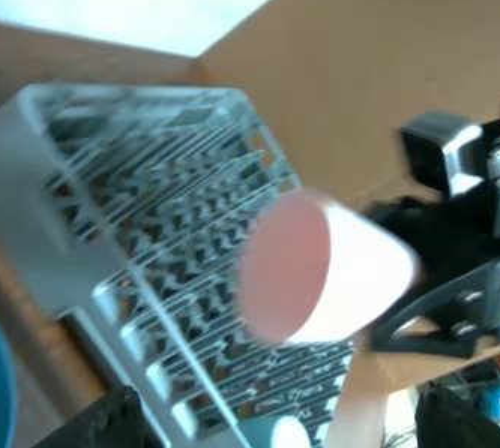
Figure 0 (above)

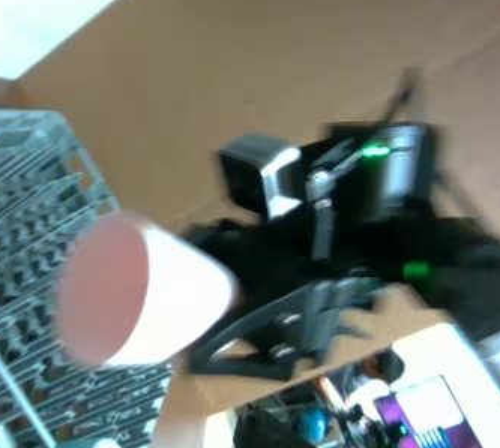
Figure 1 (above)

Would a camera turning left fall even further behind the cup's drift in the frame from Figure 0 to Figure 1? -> No.
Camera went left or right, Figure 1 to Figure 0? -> Left.
